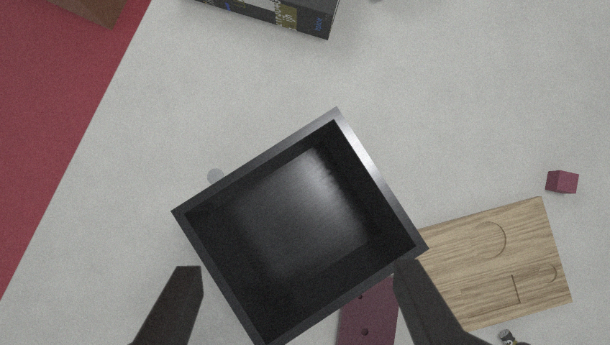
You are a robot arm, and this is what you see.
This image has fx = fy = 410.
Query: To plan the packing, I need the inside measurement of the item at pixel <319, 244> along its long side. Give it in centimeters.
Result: 15 centimeters
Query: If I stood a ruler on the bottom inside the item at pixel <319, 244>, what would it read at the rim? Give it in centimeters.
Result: 14 centimeters
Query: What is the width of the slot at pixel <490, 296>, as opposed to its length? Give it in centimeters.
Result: 4 centimeters
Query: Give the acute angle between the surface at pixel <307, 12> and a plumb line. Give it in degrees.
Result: 0°
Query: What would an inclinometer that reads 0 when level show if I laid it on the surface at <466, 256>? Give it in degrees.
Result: 0°
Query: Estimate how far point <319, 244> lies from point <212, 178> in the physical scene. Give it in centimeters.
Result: 15 centimeters
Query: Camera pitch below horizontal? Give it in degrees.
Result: 86°
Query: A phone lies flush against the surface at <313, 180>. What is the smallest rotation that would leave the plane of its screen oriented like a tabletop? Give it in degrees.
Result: 0°
